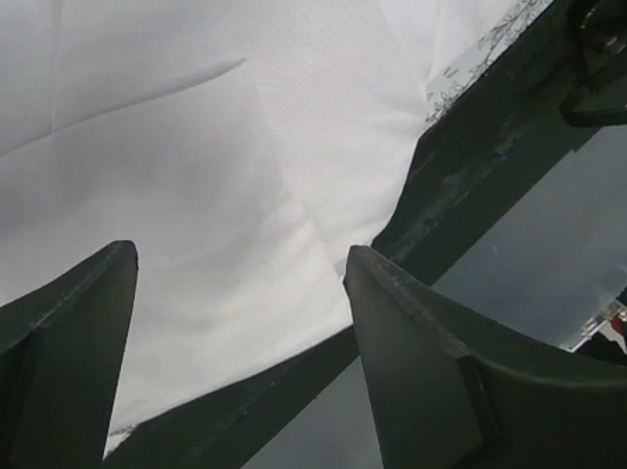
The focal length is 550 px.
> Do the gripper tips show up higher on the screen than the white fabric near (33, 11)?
No.
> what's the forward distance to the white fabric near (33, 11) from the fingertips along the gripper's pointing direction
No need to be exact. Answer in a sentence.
The axial distance from the jaws to the white fabric near (33, 11) is 38 millimeters.
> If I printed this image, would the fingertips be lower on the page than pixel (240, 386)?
No.
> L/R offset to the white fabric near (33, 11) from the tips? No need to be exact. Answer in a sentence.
The sideways correction needed to align the end effector with the white fabric near (33, 11) is 51 millimeters left.
